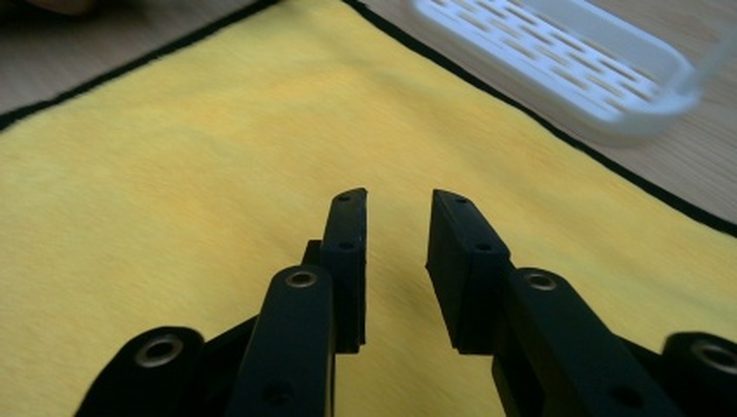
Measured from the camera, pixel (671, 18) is 258 millimeters away.
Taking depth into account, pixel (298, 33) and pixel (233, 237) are 133 millimeters apart.
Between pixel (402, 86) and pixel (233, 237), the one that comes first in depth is pixel (233, 237).
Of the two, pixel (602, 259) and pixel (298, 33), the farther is pixel (298, 33).
